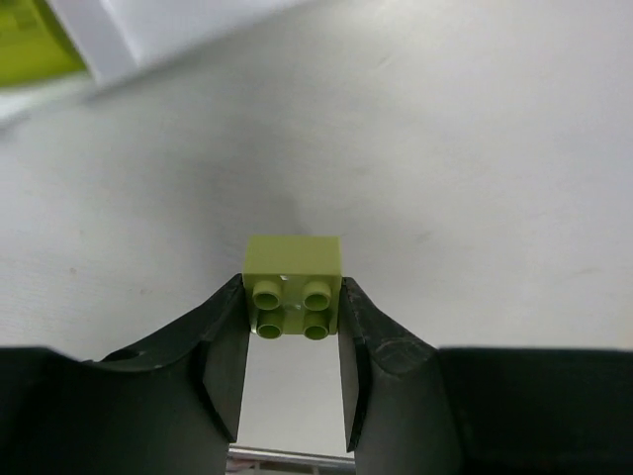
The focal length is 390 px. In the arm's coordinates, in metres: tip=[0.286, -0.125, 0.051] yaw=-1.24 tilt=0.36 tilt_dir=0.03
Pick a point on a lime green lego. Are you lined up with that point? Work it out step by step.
Lime green lego: pixel (293, 276)
Where the gripper would land: (295, 284)
Gap right in the picture ≈ -0.001 m
Gap up in the picture ≈ 0.012 m
Picture right, in the arm's axes = (cos(yaw), sin(yaw)) = (cos(-1.24), sin(-1.24)) = (0.325, -0.946)
Picture up, in the arm's axes = (-sin(yaw), cos(yaw)) = (0.946, 0.325)
Move = gap right × picture right + gap up × picture up = -0.001 × (0.325, -0.946) + 0.012 × (0.946, 0.325) = (0.011, 0.005) m
New position = tip + move = (0.286, -0.125) + (0.011, 0.005) = (0.297, -0.120) m
Length of the move = √(0.011² + 0.005²) = 0.012 m
Lined up (within 0.02 m)? 0.012 < 0.02, so yes
